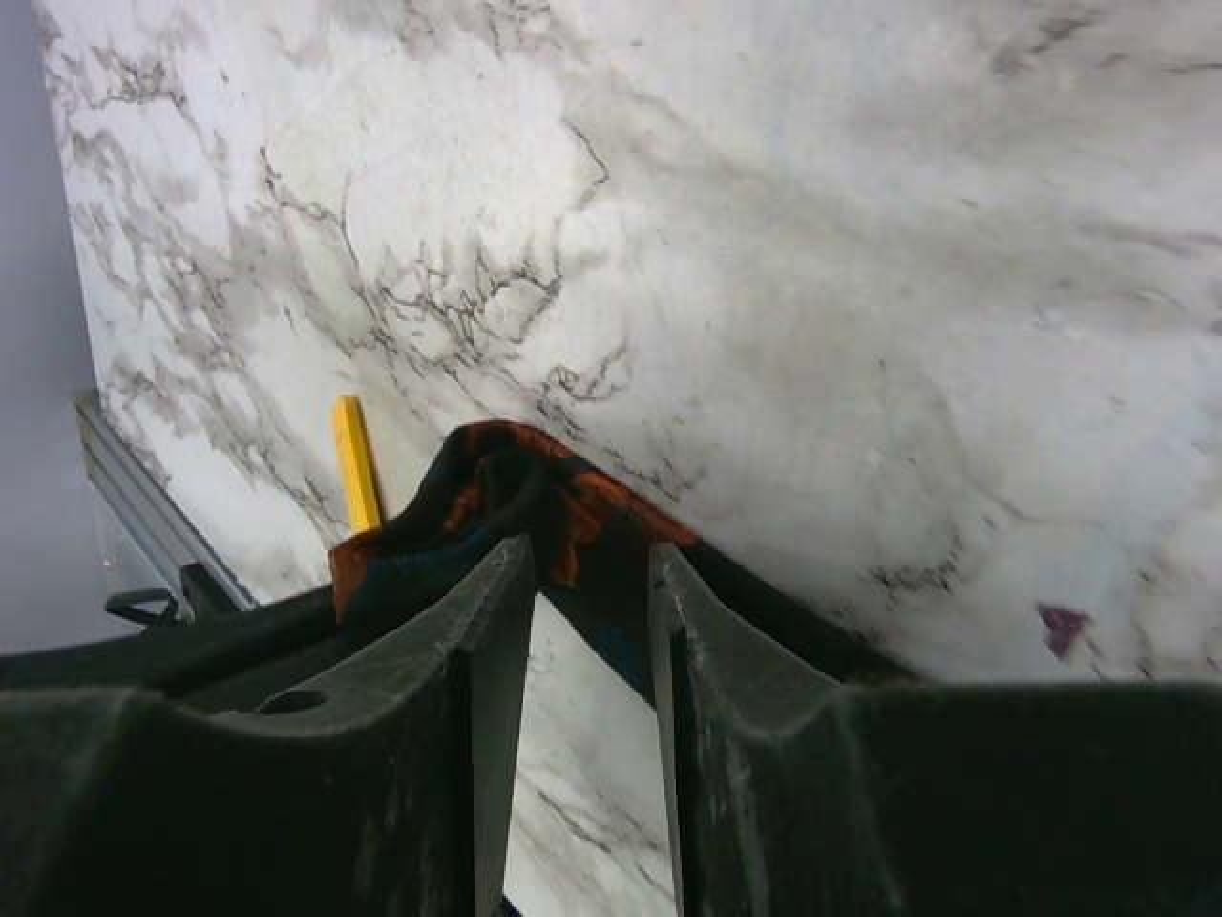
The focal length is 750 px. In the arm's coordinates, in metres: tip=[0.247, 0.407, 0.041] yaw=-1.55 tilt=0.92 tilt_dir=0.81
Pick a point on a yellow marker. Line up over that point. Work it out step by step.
Yellow marker: at (346, 415)
Spot straight below the gripper: (668, 528)
Error right in the image ≈ -0.132 m
Error up in the image ≈ 0.009 m
Image right, in the arm's axes = (cos(yaw), sin(yaw)) = (cos(-1.55), sin(-1.55)) = (0.021, -1.000)
Image up, in the arm's axes = (-sin(yaw), cos(yaw)) = (1.000, 0.021)
Move = error right · image right + error up · image up = -0.132 · (0.021, -1.000) + 0.009 · (1.000, 0.021) = (0.006, 0.132) m
Target = tip + move = (0.247, 0.407) + (0.006, 0.132) = (0.253, 0.539) m
Distance to move = √(0.006² + 0.132²) = 0.132 m
Lined up already (within 0.02 m)? 0.132 ≥ 0.02, so no
